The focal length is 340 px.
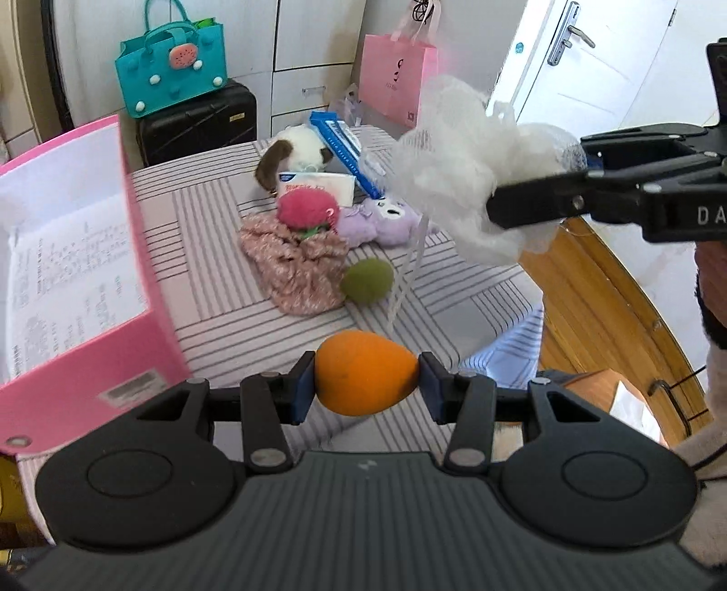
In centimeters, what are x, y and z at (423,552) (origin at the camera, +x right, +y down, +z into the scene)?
(0.8, 3.8, 3.5)

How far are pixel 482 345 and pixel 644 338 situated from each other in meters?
1.60

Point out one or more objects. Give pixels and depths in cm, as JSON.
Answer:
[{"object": "orange egg-shaped sponge", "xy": [365, 373], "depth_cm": 13.1}]

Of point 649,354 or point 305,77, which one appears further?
point 649,354

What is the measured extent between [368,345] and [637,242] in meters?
1.76

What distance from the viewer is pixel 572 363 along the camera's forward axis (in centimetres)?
111.2

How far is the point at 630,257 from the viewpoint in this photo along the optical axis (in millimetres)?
1319

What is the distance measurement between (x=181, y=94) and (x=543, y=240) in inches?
36.96

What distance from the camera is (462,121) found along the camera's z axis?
116mm

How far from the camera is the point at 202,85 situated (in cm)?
73.0

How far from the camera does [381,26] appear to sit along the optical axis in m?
0.95

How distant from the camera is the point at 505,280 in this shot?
37.3cm

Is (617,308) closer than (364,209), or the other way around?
(364,209)

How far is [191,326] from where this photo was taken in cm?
26.6

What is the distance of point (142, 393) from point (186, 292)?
0.11 metres

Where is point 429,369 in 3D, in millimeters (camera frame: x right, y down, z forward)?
(24, 34, 125)

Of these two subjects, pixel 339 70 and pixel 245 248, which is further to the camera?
pixel 339 70

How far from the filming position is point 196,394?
3.24 inches
